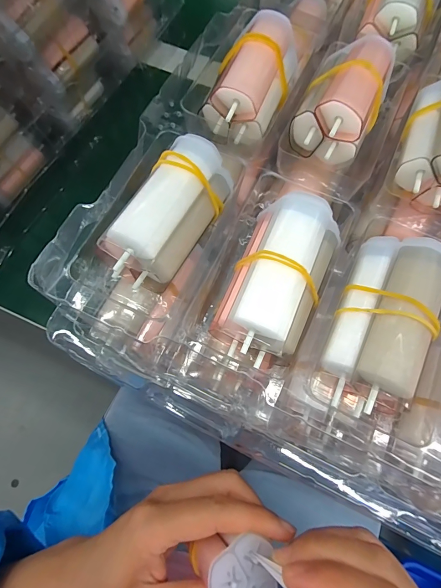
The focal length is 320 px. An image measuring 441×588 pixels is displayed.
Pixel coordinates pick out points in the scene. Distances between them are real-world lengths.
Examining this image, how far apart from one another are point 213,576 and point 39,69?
1.178 feet

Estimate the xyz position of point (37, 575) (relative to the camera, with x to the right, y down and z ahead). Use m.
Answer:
(-0.112, 0.172, 0.196)

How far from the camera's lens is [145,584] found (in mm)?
174

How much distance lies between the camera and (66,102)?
0.947ft

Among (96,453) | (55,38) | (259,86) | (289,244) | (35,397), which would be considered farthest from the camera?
(35,397)

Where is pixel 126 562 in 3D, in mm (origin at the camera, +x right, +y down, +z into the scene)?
(-49, 141, 168)

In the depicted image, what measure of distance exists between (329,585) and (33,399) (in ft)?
2.90

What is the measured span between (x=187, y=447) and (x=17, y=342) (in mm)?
632

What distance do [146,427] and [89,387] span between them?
1.892 feet

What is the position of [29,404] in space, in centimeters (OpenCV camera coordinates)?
(-48.8, 28.2, 81.8)

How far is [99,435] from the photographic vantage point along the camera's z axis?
385 mm

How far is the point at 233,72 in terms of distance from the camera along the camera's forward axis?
0.503 ft

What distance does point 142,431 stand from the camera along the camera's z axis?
1.235ft

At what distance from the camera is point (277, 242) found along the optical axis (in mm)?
126

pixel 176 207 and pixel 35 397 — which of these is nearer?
pixel 176 207

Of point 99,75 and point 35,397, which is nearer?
point 99,75

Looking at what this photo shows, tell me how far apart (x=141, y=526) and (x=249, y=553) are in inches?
2.29

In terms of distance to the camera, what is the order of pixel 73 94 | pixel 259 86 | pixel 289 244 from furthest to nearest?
pixel 73 94, pixel 259 86, pixel 289 244

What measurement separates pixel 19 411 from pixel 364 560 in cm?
89.6

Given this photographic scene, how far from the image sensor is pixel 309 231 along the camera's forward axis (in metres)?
0.12

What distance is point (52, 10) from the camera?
24.3 cm

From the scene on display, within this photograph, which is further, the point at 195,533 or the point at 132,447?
the point at 132,447

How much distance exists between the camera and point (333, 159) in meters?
0.16
